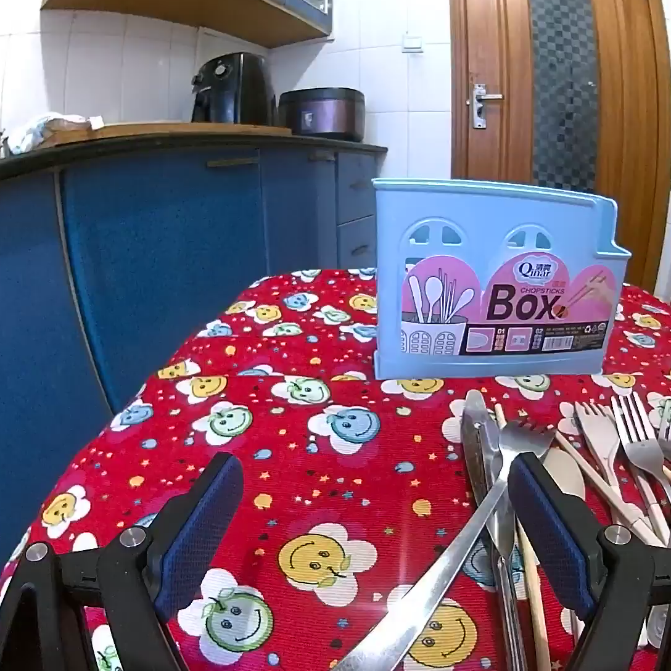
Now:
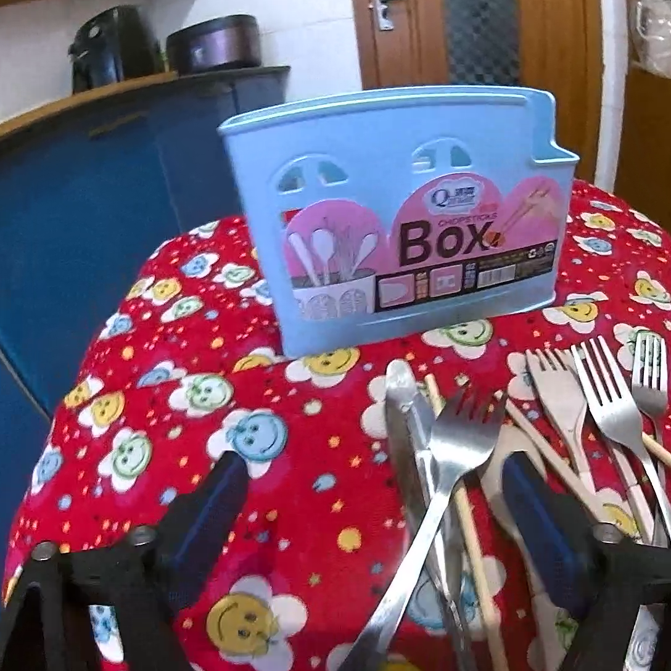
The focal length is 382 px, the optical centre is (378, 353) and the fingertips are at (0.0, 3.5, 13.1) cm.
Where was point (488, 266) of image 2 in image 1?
[552, 333]
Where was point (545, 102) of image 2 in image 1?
[609, 208]
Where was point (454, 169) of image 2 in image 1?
[537, 249]
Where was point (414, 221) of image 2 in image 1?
[504, 284]
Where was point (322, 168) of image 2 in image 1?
[444, 230]
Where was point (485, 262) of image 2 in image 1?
[551, 329]
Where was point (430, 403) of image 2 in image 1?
[497, 423]
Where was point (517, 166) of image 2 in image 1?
[584, 255]
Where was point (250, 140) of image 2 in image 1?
[394, 197]
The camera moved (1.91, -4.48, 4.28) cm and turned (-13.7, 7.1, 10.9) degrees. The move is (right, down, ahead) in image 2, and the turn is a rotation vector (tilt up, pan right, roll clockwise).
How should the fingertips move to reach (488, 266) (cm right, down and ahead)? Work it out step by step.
Match in image 1: (552, 333)
Lens distortion: small
Corrected for the turn = (552, 333) rotated by (13.7, -7.1, -10.9) degrees = (489, 213)
Disparity in y = 213 - 266 = -53 px
Pixels from centre = 213 - 353 = -140 px
Depth = (focal length * move down - pixels from centre * move ahead) / disparity = (382 * (-4.48) - (-140) * 4.28) / (-53) = (-1711.36 - (-599.2)) / (-53) = -1112.16 / (-53) = 21.0 cm
Right of the camera: about 6.3 cm
Down from the camera: about -5.0 cm
From the fingertips = (right, down, depth) - fingertips = (6.3, -5.0, 21.0) - (0.0, 3.5, 13.1) = (6.3, -8.5, 7.9) cm
Between the fingers? no
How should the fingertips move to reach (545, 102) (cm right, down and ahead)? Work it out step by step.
Match in image 1: (609, 208)
Lens distortion: too large to triangulate
Depth by eye: about 18.7 cm
Right of the camera: about 10.6 cm
Down from the camera: about -16.0 cm
From the fingertips = (right, down, depth) - fingertips = (10.6, -16.0, 18.7) - (0.0, 3.5, 13.1) = (10.6, -19.5, 5.6) cm
Between the fingers? no
